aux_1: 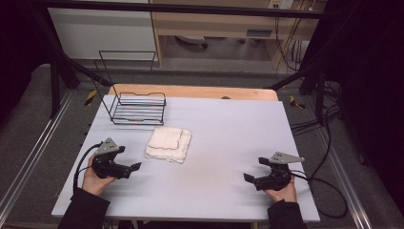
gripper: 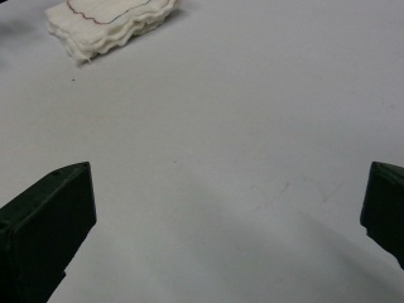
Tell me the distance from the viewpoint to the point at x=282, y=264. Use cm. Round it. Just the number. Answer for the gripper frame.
12

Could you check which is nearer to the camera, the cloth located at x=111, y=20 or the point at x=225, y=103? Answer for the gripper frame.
point at x=225, y=103

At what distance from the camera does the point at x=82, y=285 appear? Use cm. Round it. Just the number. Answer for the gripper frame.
13

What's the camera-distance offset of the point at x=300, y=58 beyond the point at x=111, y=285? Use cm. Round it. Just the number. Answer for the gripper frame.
8

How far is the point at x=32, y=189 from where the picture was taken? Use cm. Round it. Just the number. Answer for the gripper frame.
7

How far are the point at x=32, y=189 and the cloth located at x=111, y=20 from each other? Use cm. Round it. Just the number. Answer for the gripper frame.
27

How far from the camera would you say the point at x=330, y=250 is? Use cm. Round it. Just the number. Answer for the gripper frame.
11

